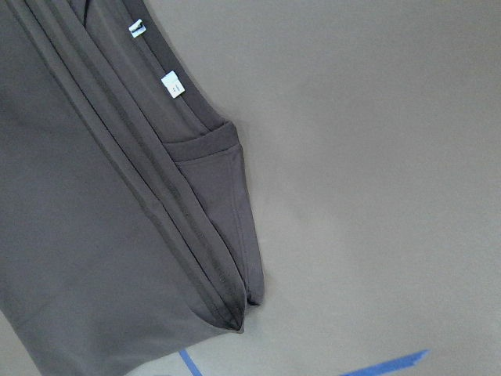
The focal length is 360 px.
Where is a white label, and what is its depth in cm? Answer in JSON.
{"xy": [171, 81], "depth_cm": 30.6}
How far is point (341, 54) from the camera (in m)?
0.260
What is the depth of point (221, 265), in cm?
33.3
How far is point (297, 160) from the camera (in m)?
0.290
